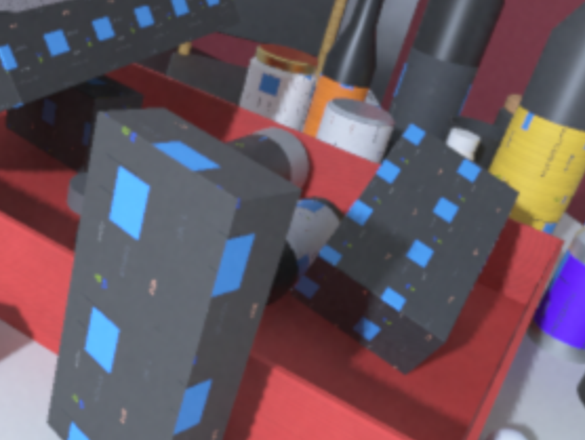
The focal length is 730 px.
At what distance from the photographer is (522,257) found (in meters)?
0.722

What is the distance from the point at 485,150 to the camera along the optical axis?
2.828ft

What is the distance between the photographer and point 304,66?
92.3cm

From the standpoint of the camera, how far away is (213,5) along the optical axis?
26.33 inches

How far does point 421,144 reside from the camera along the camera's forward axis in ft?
2.026

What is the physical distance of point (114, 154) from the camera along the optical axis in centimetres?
32.7

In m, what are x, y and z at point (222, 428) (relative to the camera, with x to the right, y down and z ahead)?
(-0.036, 0.105, 0.363)

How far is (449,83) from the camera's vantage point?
94.4 centimetres

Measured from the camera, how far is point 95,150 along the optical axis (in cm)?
33.5

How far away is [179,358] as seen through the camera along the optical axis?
0.319 m
